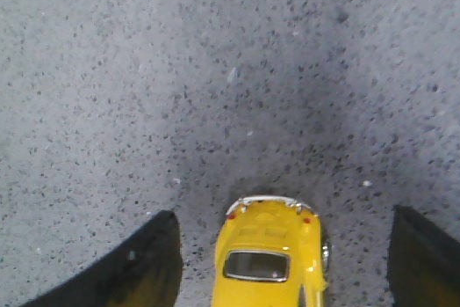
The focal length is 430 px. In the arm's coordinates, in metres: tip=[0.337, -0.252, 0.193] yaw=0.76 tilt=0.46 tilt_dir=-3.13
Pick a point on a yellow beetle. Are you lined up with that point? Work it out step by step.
Yellow beetle: at (271, 245)
Where the gripper would land: (327, 213)
Error right in the picture ≈ -0.016 m
Error up in the picture ≈ -0.008 m
Picture right, in the arm's axes = (cos(yaw), sin(yaw)) = (cos(0.76), sin(0.76)) = (0.725, 0.689)
Picture up, in the arm's axes = (-sin(yaw), cos(yaw)) = (-0.689, 0.725)
Move = error right × picture right + error up × picture up = -0.016 × (0.725, 0.689) + (-0.008) × (-0.689, 0.725) = (-0.006, -0.017) m
Goal = tip + move = (0.337, -0.252) + (-0.006, -0.017) = (0.331, -0.269) m
Distance to move = √((-0.006)² + (-0.017)²) = 0.018 m
Lined up (within 0.02 m)? 0.018 < 0.02, so yes
